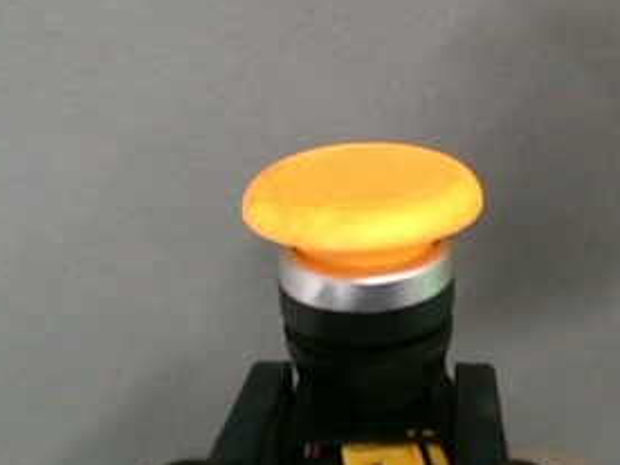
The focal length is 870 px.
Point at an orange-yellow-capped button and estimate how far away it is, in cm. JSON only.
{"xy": [362, 207], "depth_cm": 13.3}
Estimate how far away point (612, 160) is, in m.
0.220
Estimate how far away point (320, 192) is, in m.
0.139
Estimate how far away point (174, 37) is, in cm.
20.8
